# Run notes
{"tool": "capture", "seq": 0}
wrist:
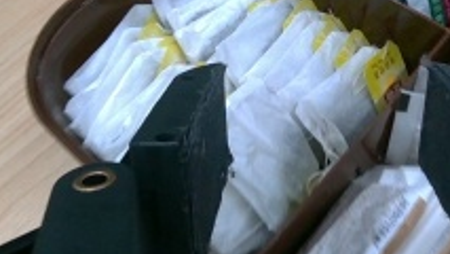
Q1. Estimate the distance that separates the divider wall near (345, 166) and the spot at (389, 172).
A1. 0.7 inches.

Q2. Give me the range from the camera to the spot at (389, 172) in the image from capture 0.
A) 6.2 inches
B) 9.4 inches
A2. A

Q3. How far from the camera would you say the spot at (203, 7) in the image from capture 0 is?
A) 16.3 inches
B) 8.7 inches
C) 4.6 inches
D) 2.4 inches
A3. B

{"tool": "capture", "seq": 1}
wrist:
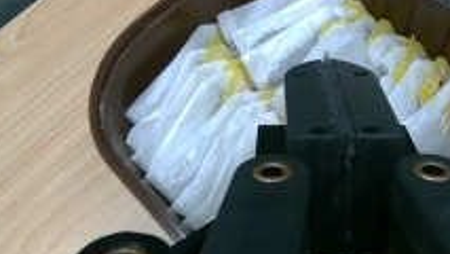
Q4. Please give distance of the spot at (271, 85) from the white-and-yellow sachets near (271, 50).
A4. 0.6 inches.

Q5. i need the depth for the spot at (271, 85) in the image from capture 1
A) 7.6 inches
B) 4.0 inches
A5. A

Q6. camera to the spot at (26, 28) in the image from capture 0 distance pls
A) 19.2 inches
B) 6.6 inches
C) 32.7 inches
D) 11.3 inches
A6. D

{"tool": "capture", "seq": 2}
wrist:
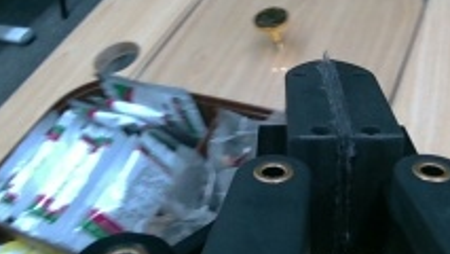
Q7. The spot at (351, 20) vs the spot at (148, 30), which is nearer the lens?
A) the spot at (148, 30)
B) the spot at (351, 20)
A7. B

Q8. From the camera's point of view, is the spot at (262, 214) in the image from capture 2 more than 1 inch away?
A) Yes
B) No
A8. A

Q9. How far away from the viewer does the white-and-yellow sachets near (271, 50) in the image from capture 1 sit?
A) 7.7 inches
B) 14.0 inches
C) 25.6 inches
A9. A

